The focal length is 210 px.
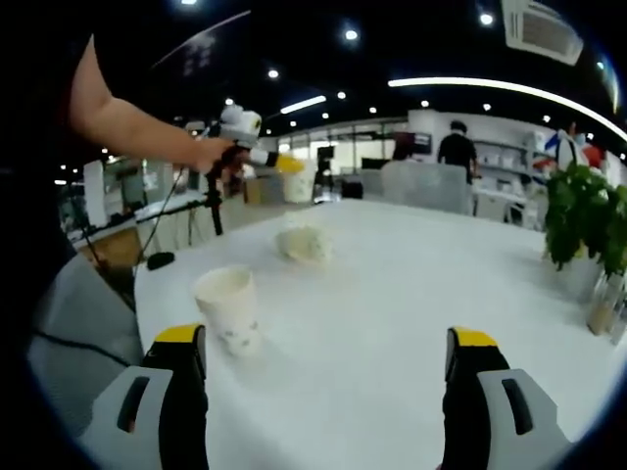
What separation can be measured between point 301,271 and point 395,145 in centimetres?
288.4

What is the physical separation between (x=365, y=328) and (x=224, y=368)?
0.197 meters

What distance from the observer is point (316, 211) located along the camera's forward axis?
3.289ft

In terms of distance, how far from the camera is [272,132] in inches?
212.59

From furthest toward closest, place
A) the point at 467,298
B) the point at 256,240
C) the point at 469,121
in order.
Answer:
the point at 469,121, the point at 256,240, the point at 467,298

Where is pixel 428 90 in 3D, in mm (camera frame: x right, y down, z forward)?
(2317, -3265, 3250)

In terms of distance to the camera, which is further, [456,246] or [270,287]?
[456,246]

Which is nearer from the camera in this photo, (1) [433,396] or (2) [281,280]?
(1) [433,396]

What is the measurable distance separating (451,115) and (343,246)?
5053 mm

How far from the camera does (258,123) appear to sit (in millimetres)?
348

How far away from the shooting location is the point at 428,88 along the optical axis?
317.6cm

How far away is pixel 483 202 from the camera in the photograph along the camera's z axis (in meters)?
2.006

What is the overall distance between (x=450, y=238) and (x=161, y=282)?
0.835 metres

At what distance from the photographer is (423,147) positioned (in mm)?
2600

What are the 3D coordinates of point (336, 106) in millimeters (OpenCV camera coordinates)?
(376, -3786, 5045)

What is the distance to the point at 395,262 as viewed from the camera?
45.5 cm

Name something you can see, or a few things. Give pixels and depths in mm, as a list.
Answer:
- upright paper cup (228, 308): 186 mm

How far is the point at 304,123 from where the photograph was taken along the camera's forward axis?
528.6 cm
